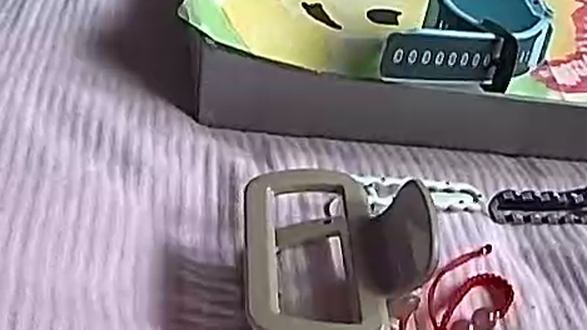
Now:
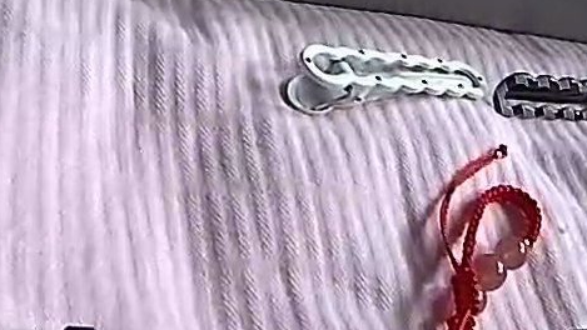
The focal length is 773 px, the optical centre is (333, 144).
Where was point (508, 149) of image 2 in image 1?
[494, 247]
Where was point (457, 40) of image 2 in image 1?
[465, 165]
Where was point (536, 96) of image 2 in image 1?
[523, 207]
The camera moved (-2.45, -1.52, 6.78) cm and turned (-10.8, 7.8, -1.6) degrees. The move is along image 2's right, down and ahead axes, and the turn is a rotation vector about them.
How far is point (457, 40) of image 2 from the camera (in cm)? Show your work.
Same point in image 1: (465, 165)
Lens distortion: small
With the camera's turn undone = (465, 165) rotated by (10.8, -7.8, 1.6) degrees = (361, 21)
Disparity in x = 361 - 457 = -96 px
Pixels from centre = 361 - 333 = 28 px
Depth = (focal length * move right - pixels from centre * move ahead) / disparity = (773 * (-2.45) - 28 * 6.78) / (-96) = (-1893.85 - 189.84) / (-96) = -2083.69 / (-96) = 21.7 cm
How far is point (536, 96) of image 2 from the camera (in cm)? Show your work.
Same point in image 1: (523, 207)
Lens distortion: small
With the camera's turn undone = (523, 207) rotated by (10.8, -7.8, 1.6) degrees = (415, 65)
Disparity in x = 415 - 536 = -121 px
Pixels from centre = 415 - 333 = 82 px
Depth = (focal length * move right - pixels from centre * move ahead) / disparity = (773 * (-2.45) - 82 * 6.78) / (-121) = (-1893.85 - 555.96) / (-121) = -2449.81 / (-121) = 20.2 cm
